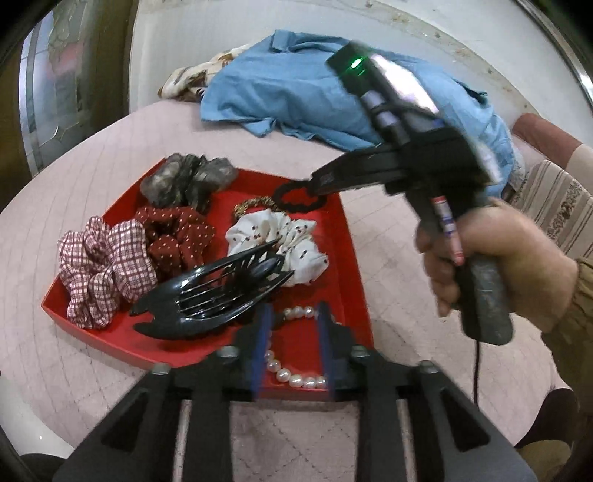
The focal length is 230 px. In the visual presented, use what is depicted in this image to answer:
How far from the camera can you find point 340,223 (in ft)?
0.813

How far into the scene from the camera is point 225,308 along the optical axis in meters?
0.135

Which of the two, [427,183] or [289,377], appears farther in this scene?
[289,377]

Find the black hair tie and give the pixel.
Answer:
(301,195)

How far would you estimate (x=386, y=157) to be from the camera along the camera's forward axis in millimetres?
104

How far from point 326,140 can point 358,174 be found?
18.54 inches

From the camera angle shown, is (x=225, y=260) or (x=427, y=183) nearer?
(x=427, y=183)

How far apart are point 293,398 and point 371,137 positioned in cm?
59.1

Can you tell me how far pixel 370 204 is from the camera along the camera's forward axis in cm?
35.2

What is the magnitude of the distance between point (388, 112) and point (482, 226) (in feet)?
0.265

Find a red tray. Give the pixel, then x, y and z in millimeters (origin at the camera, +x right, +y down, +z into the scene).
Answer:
(354, 267), at (52, 17, 191)

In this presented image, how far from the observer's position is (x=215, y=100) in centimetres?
47.4

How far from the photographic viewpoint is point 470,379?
0.514 ft

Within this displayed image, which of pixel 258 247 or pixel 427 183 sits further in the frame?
pixel 258 247

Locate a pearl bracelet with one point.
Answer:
[293, 377]

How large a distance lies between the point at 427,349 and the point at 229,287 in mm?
190

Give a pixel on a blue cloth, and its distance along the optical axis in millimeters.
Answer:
(297,93), 466 millimeters

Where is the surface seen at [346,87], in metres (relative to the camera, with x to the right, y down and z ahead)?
(0.033, -0.103, 0.116)

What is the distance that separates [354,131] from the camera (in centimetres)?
51.9

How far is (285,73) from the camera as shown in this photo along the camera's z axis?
0.497 m

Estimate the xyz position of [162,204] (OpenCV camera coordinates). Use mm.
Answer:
(-133, -44, 197)
